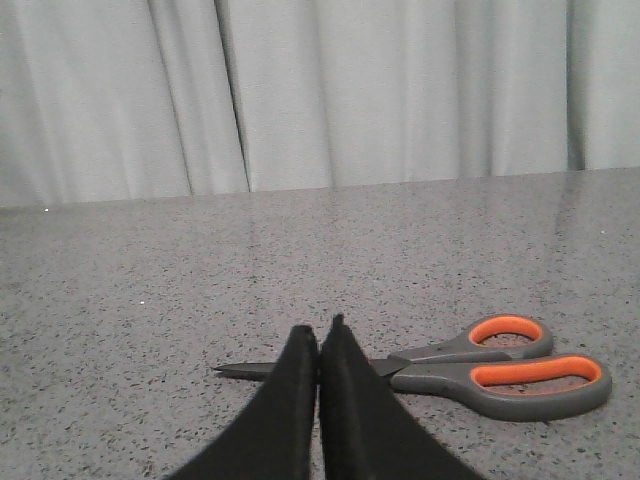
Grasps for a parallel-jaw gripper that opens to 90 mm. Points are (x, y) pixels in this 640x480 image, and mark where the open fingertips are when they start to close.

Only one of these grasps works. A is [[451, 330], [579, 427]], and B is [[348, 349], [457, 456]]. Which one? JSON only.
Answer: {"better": "A", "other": "slips"}

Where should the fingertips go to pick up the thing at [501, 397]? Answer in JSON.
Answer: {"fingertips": [[440, 335], [575, 435]]}

